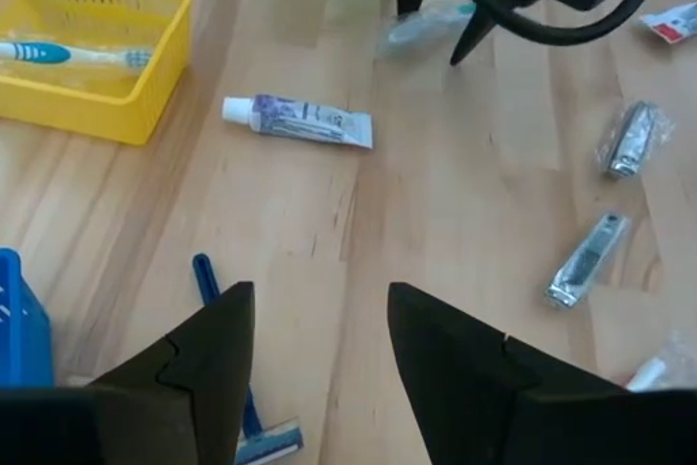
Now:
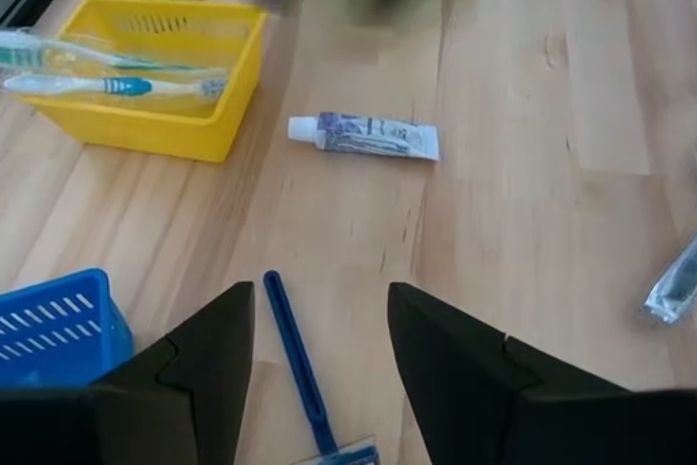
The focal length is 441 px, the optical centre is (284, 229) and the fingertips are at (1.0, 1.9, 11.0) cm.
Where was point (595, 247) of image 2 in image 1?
[510, 235]
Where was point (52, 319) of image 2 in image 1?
out of view
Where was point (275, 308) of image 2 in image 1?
[204, 291]
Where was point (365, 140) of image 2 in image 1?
[300, 125]
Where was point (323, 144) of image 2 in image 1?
[258, 126]
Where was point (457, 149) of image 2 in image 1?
[389, 138]
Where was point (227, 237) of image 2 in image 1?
[156, 218]
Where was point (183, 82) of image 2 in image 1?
[105, 50]
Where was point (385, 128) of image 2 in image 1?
[321, 113]
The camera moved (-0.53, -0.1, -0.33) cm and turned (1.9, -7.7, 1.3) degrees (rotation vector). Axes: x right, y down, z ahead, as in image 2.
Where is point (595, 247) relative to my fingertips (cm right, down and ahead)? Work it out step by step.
In image 1: (510, 235)
Lens distortion: small
Without the rotation = (510, 235) rotated by (-1.9, 7.7, -1.3) degrees = (591, 245)
Disparity in x = 591 - 595 = -4 px, too small to triangulate
Depth by eye ≈ 25.0 cm
Right of the camera ≈ 17.9 cm
Down from the camera ≈ 1.0 cm
Offset = (right, down, depth) - fingertips = (17.9, 1.0, 25.0) - (1.0, 1.9, 11.0) = (16.9, -0.9, 14.0) cm
Between the fingers? no
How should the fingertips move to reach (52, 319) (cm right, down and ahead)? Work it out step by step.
In image 1: out of view, so can't triangulate
Depth by eye ≈ 23.1 cm
Right of the camera ≈ -12.3 cm
Down from the camera ≈ 4.8 cm
Offset = (right, down, depth) - fingertips = (-12.3, 4.8, 23.1) - (1.0, 1.9, 11.0) = (-13.3, 2.9, 12.1) cm
Between the fingers? no
